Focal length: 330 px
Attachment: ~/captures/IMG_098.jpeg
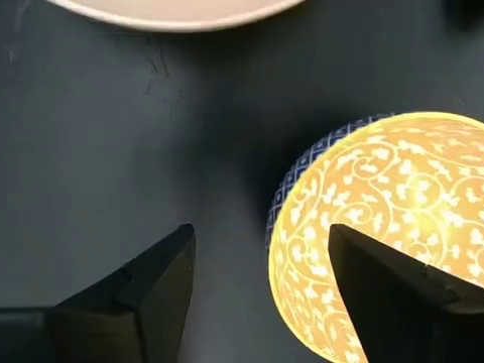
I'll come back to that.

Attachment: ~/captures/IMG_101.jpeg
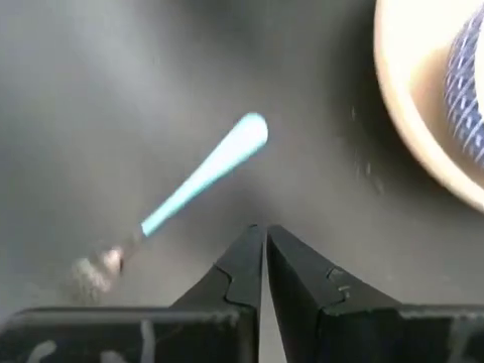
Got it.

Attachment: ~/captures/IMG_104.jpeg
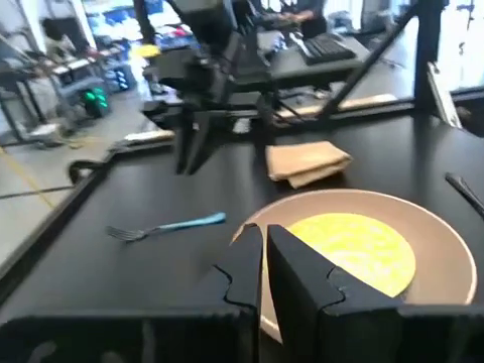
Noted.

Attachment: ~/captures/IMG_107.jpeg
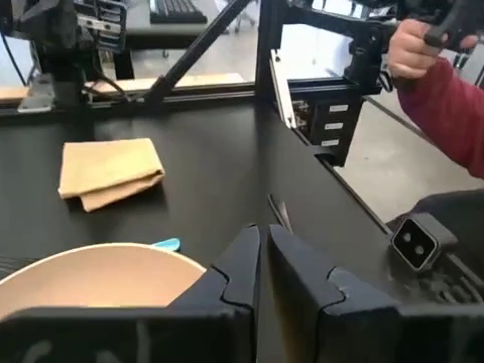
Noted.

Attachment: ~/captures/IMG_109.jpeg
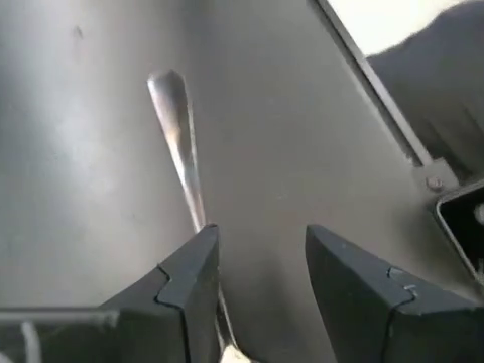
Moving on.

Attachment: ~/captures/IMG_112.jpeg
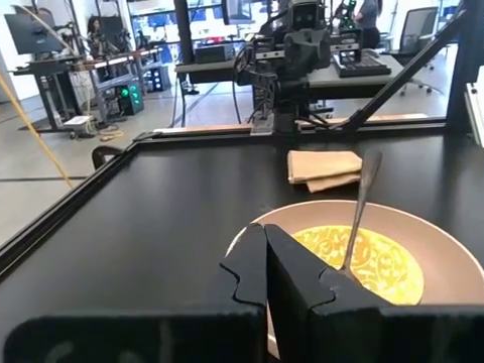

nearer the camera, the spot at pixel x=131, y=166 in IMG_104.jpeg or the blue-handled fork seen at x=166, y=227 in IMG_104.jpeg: the blue-handled fork seen at x=166, y=227 in IMG_104.jpeg
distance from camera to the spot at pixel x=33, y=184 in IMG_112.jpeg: 283 centimetres
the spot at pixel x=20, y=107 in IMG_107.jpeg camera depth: 54 centimetres
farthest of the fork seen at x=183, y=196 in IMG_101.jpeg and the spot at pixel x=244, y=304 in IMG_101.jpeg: the fork seen at x=183, y=196 in IMG_101.jpeg
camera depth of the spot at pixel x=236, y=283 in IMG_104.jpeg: 7 centimetres
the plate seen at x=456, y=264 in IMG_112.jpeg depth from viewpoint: 29 centimetres
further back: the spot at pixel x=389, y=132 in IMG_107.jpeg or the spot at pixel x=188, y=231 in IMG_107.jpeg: the spot at pixel x=389, y=132 in IMG_107.jpeg
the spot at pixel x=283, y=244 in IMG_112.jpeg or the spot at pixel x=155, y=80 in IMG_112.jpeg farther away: the spot at pixel x=155, y=80 in IMG_112.jpeg
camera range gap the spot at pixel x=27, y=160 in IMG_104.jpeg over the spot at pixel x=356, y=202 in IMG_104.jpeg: 325 centimetres
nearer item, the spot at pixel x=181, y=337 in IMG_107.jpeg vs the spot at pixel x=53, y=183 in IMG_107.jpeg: the spot at pixel x=181, y=337 in IMG_107.jpeg
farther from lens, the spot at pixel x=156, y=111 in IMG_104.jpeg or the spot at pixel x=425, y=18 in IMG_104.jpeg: the spot at pixel x=425, y=18 in IMG_104.jpeg
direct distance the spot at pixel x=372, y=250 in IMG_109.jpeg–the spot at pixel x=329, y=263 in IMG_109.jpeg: 7 centimetres
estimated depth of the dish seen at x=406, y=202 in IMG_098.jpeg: 18 centimetres
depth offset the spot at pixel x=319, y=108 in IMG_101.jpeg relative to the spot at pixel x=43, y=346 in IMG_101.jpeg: 16 centimetres
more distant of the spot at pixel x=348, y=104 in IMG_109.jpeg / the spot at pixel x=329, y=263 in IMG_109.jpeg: the spot at pixel x=348, y=104 in IMG_109.jpeg
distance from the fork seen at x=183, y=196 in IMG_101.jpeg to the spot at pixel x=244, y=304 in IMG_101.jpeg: 14 centimetres
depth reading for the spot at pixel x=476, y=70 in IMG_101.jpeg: 14 centimetres
